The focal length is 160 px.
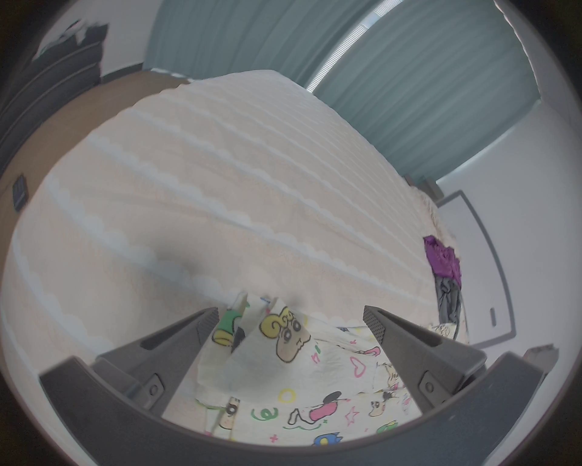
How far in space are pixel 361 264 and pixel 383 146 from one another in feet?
5.286

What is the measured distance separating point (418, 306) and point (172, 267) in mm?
483

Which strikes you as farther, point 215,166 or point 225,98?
point 225,98

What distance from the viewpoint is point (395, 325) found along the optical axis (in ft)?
0.200

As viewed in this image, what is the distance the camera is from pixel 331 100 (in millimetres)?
1027

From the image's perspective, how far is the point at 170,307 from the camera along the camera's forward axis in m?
0.092

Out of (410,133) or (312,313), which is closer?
(312,313)

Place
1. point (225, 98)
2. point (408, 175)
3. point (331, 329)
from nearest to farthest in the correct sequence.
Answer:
point (331, 329)
point (225, 98)
point (408, 175)

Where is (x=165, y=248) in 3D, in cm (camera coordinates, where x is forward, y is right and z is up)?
(10.7, -10.2, -1.2)

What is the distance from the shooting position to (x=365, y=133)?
1.221 m

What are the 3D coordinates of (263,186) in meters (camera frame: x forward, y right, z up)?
(0.196, -0.035, 0.059)

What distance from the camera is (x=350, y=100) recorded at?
0.999 metres

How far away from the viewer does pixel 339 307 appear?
0.573ft

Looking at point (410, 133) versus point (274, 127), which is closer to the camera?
point (274, 127)

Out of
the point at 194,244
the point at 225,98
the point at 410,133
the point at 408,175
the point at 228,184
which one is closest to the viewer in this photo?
the point at 194,244

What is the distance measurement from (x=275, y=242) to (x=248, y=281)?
0.172 feet

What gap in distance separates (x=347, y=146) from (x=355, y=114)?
3.137 feet

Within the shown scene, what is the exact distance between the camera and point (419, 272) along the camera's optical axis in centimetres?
39.3

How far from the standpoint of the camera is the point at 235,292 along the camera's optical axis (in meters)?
0.123

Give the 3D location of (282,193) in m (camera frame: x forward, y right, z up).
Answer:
(0.209, -0.011, 0.053)

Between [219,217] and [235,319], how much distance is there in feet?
0.310

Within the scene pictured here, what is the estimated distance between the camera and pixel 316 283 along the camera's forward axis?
173mm

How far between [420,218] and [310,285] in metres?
1.028
